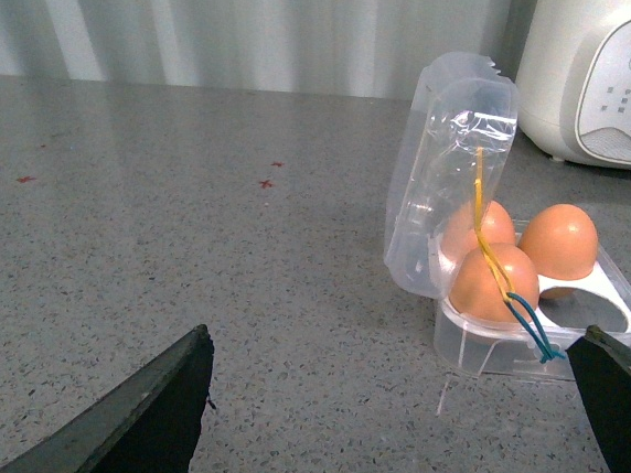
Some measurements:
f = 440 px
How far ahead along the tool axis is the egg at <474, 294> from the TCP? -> 0.092 meters
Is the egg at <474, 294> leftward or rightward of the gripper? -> Right
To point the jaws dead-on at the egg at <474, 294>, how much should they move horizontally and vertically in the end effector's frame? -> 0.049 meters to the right; 0.053 meters down
